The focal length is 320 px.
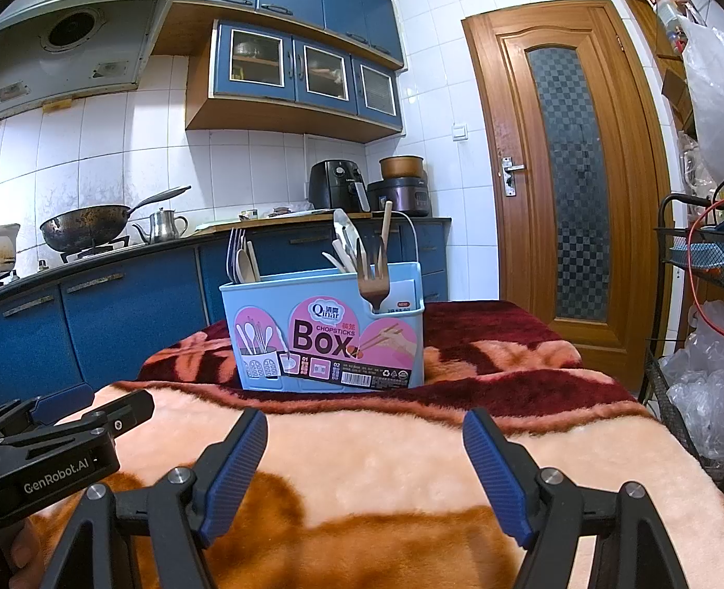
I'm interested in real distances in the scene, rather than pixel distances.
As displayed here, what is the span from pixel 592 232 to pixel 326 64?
4.619 feet

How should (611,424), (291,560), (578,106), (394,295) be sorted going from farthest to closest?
(578,106) → (394,295) → (611,424) → (291,560)

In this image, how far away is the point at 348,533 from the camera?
12.3 cm

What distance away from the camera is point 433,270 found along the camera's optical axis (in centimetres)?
154.5

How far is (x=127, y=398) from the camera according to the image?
13.6cm

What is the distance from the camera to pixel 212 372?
1.183ft

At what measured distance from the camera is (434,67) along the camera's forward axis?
4.637 ft

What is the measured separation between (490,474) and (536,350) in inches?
11.04

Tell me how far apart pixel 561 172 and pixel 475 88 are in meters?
0.619

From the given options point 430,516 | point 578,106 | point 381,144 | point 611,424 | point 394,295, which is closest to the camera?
point 430,516

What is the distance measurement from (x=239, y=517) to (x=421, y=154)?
178.5 centimetres

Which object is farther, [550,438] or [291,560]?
[550,438]

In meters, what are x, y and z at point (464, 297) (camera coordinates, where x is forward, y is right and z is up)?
(1.631, 0.544, -0.011)

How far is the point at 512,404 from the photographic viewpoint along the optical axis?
222 mm

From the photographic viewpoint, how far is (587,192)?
106.0 centimetres

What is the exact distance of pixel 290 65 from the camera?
1085 millimetres

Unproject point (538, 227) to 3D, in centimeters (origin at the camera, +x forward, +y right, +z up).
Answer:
(122.2, 76.7, 31.1)

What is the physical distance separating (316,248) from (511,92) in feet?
3.755

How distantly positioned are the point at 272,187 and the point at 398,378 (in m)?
1.387

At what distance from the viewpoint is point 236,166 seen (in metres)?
1.296

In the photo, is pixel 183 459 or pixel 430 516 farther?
pixel 183 459

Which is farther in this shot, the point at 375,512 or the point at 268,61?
the point at 268,61

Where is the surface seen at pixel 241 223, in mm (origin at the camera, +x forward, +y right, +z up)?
(791, -318, 192)
